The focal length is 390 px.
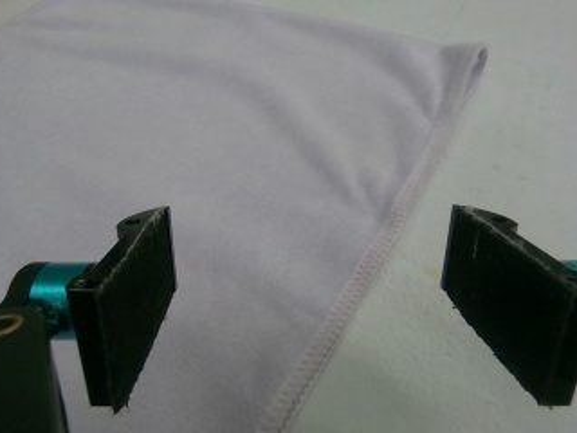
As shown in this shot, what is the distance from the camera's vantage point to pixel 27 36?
0.312m

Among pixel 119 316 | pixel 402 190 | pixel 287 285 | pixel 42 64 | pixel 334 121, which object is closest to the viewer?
pixel 119 316

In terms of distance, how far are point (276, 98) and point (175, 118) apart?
0.202 feet

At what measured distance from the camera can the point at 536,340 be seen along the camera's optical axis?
0.072 m

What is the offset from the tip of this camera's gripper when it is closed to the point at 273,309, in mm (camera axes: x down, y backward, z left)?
(28, -34, 9)

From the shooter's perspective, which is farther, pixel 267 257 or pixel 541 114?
pixel 541 114

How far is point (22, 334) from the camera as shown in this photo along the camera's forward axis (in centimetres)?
5.7

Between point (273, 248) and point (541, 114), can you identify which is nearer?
point (273, 248)

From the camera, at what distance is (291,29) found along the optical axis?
0.978ft

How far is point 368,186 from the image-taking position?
187 millimetres

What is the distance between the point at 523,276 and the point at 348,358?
7.4 centimetres

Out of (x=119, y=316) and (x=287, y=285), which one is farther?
(x=287, y=285)

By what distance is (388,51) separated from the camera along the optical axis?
0.270 meters

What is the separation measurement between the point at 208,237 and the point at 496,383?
0.389ft

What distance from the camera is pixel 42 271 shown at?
0.075m

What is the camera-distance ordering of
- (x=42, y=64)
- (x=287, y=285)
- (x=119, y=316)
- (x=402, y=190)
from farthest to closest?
(x=42, y=64) → (x=402, y=190) → (x=287, y=285) → (x=119, y=316)

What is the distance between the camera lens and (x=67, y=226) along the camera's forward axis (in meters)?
0.176

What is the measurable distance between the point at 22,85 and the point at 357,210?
24.7 cm

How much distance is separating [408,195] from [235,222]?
3.15 inches

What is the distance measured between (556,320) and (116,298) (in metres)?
0.076

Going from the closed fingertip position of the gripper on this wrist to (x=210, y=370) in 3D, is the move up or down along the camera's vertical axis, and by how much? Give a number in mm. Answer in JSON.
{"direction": "down", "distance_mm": 46}

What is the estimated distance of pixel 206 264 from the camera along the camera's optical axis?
6.31 inches

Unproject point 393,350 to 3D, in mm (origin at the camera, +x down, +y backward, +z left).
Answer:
(46, -136, -36)

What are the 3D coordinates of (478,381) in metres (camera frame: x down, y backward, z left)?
(0.053, -0.129, -0.061)

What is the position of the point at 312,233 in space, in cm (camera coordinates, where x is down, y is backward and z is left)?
(0.7, -17.0, -1.0)

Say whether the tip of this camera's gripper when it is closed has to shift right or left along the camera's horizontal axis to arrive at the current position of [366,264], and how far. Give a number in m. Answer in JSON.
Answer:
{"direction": "right", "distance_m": 0.028}

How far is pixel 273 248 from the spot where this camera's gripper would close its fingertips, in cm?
5.4
